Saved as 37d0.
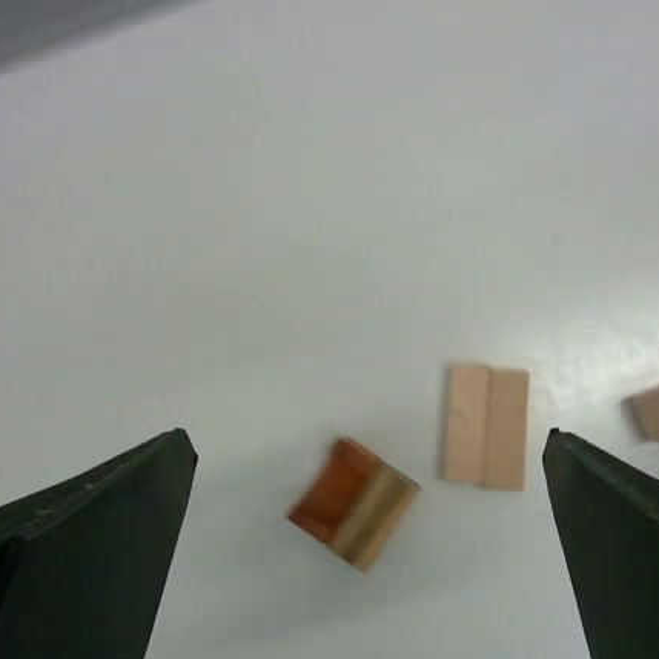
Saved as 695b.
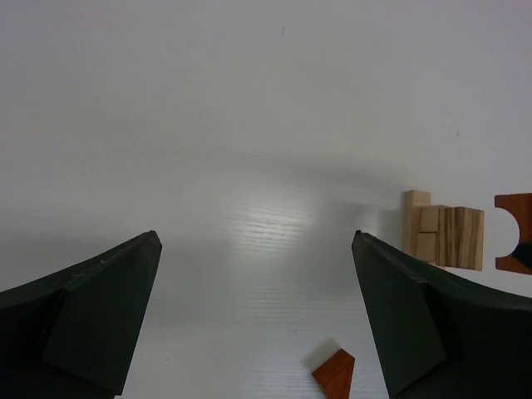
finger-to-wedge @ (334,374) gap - 23.6 centimeters
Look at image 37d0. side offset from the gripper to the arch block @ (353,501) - Left 1.7 centimeters
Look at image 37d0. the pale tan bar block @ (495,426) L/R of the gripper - Right
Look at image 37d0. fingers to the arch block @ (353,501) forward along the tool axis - 9.6 centimeters
